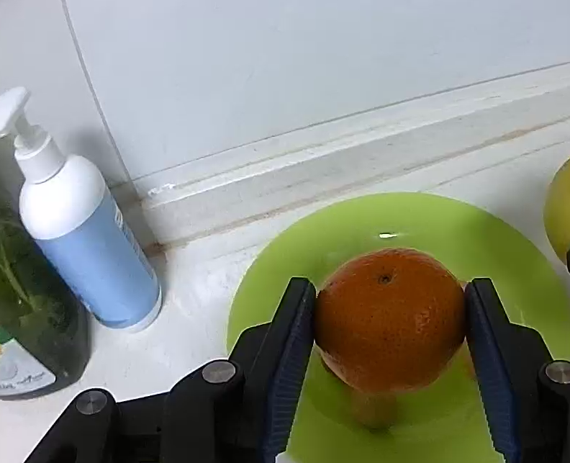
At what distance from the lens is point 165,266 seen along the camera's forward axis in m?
0.36

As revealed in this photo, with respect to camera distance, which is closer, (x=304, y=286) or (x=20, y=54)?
(x=304, y=286)

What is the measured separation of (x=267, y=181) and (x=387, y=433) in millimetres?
211

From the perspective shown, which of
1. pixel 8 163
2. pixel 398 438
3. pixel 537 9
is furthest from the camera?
pixel 537 9

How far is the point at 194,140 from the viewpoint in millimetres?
329

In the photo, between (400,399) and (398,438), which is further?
(400,399)

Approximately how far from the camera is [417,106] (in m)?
0.35

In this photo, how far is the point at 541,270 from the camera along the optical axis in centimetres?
26.4

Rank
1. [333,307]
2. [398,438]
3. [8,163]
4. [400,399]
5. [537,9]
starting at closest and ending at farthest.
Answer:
[333,307] < [398,438] < [400,399] < [8,163] < [537,9]

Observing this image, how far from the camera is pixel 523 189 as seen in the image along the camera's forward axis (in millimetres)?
341

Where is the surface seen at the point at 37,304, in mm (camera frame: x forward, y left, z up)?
(257, 165, -52)

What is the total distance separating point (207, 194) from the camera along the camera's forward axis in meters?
0.35

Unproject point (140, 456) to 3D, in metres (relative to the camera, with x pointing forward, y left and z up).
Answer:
(0.077, 0.031, -0.044)

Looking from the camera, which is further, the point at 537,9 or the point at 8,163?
the point at 537,9

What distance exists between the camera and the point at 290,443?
22.7cm

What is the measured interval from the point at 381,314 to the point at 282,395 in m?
0.03

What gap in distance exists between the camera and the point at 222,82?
0.988 feet

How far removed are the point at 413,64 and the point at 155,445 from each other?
1.092ft

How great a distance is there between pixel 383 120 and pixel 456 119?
0.224ft

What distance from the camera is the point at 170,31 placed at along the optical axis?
265 millimetres

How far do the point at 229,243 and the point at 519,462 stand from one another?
12.33 inches

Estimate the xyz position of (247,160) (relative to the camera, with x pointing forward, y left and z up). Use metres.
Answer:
(0.352, 0.031, 0.056)

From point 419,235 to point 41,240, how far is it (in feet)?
0.85
